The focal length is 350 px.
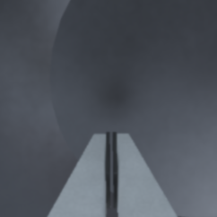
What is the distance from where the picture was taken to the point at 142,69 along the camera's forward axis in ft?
0.38

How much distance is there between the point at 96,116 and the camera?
0.408 ft

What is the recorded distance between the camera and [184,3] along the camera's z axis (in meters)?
0.10

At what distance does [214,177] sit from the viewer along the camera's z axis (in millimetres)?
136

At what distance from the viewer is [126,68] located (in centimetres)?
11.6

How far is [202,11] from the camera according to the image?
0.349ft

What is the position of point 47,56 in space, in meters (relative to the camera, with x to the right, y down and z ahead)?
(-0.020, -0.017, 0.114)

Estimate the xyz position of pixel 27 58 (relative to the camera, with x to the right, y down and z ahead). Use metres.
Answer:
(-0.026, -0.016, 0.112)

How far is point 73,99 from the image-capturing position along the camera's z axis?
121 millimetres

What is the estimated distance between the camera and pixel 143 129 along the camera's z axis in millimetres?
126

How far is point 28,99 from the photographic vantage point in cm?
11.9
